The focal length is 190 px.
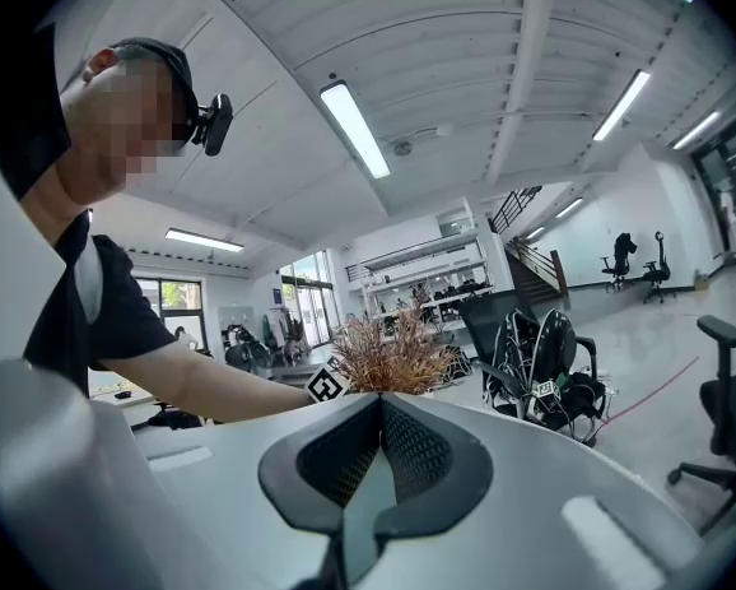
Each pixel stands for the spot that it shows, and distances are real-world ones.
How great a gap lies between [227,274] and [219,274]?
7.92 inches

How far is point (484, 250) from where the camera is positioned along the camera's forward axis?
268.0 cm

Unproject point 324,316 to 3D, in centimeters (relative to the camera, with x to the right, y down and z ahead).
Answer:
(-125.7, 61.5, 539.0)

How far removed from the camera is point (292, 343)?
489.8 cm

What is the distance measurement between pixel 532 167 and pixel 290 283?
5963 mm

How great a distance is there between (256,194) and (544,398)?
331.2 cm

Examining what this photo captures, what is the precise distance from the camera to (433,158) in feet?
7.410

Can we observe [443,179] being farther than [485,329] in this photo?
Yes

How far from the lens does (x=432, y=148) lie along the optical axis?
6.788 ft

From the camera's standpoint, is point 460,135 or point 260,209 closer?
point 460,135

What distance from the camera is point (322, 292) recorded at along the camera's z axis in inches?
213.39

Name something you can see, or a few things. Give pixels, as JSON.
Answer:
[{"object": "flower", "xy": [391, 351]}]

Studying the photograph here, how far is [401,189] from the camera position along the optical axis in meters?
2.910

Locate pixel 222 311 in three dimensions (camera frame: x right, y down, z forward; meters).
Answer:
(-2.983, 0.325, 3.416)

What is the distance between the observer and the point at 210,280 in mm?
3659

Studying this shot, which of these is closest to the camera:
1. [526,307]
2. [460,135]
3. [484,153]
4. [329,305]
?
[526,307]

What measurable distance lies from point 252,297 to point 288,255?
159.5 centimetres

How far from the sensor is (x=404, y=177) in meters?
2.616
